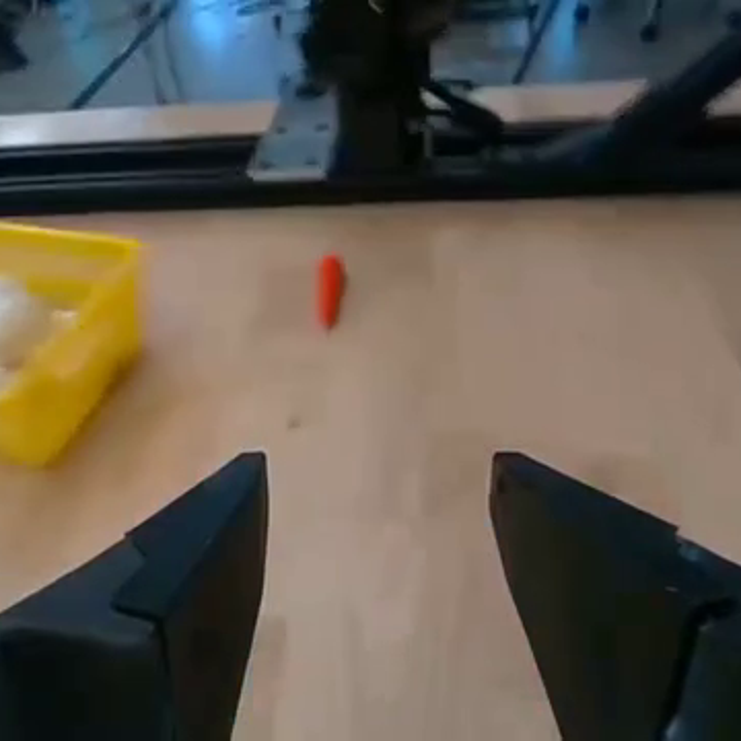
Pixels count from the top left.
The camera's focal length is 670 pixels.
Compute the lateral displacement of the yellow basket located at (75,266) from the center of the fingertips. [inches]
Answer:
About 5.6 in to the left.
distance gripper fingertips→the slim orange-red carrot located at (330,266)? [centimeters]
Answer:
Close to 29.5 cm.
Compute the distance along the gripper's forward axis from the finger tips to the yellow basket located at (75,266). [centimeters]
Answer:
About 25.3 cm.
